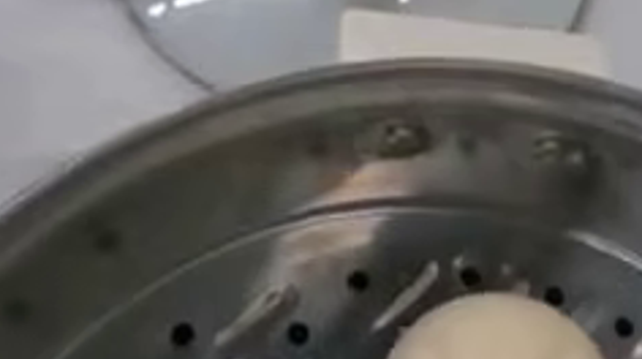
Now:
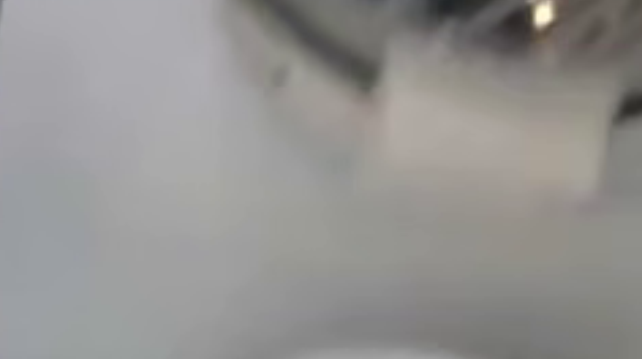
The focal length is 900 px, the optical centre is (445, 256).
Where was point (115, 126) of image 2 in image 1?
out of view
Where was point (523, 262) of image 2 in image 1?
out of view
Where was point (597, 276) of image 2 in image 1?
out of view
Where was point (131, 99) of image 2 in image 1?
out of view
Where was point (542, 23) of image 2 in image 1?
out of view
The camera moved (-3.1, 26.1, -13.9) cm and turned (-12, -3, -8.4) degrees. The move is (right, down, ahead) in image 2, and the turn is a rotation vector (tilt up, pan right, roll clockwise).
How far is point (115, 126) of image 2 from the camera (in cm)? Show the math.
Match in image 1: out of view, so can't triangulate
Depth by eye ≈ 48.3 cm
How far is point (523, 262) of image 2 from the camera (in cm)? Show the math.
Match in image 1: out of view, so can't triangulate
Depth by eye ≈ 51.9 cm
